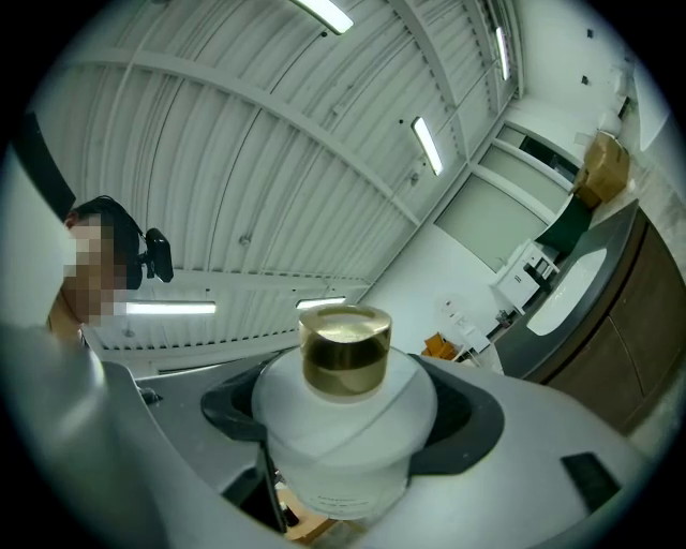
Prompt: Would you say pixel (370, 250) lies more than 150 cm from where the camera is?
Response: yes

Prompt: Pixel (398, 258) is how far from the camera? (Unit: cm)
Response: approx. 379.6 cm

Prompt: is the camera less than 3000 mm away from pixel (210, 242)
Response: yes

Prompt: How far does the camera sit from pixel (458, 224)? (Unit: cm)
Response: approx. 295.7 cm

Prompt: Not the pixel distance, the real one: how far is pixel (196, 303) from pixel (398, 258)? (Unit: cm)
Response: approx. 387.7 cm

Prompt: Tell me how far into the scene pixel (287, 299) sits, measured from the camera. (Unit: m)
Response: approx. 2.935 m

